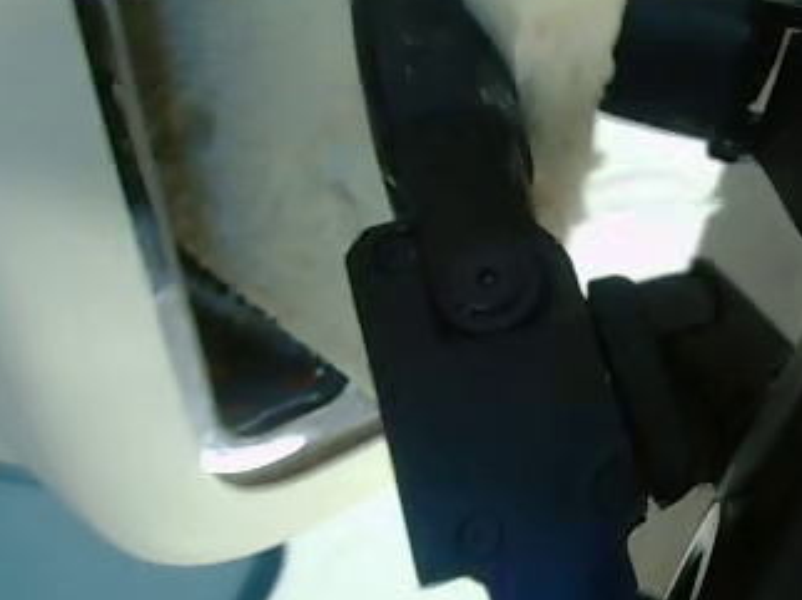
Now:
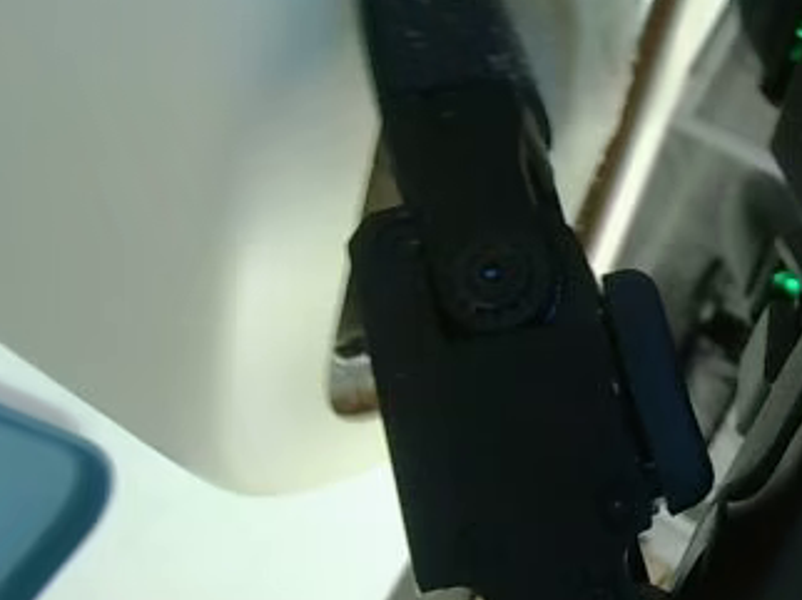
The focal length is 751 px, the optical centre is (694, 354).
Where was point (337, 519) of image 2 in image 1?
hidden
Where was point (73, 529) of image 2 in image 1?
[265, 573]
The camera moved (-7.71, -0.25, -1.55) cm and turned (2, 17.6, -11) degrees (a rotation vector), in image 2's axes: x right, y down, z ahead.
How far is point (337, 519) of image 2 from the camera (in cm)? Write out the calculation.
Same point in image 1: hidden, so can't triangulate
Depth by eye ~ 46.8 cm
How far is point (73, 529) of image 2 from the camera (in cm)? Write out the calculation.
Same point in image 1: (265, 573)
Lens distortion: small
With the camera's turn undone = (265, 573) rotated by (-2, -17.6, 11) degrees = (-181, 532)
Disparity in x = -181 - 73 = -254 px
Pixels from centre = -181 - 694 = -875 px
Depth = (focal length * move right - pixels from centre * move ahead) / disparity = (751 * (-7.71) - (-875) * (-1.55)) / (-254) = (-5790.21 - 1356.25) / (-254) = -7146.46 / (-254) = 28.1 cm
